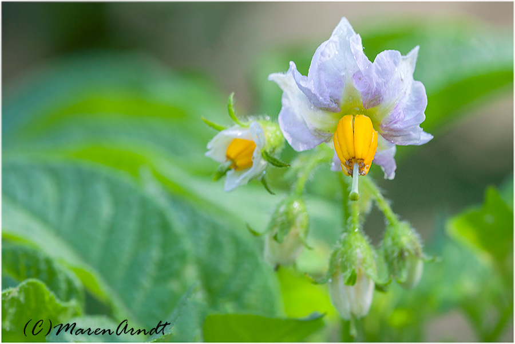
Operator: What size is the flower bud at pixel 353,277 along its longest edge?
Robot: 0.5 in.
Operator: How much jaw opening does the potato flower at pixel 354,104 require?
Robot: 0.9 in.
Operator: Estimate, in the real 3D scene, the distance from the flower bud at pixel 353,277 to the yellow anther cone at pixel 355,143.
Robot: 0.8 in.
